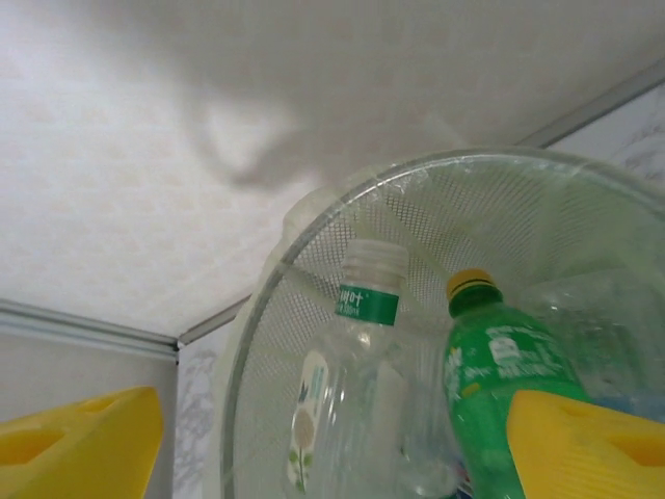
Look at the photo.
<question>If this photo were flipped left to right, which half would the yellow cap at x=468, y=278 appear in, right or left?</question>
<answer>Left</answer>
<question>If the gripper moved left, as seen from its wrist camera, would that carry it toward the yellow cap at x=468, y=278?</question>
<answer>No</answer>
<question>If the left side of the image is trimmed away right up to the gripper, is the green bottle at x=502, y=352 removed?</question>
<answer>No</answer>
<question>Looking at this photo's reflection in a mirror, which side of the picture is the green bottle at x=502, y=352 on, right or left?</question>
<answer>Left</answer>
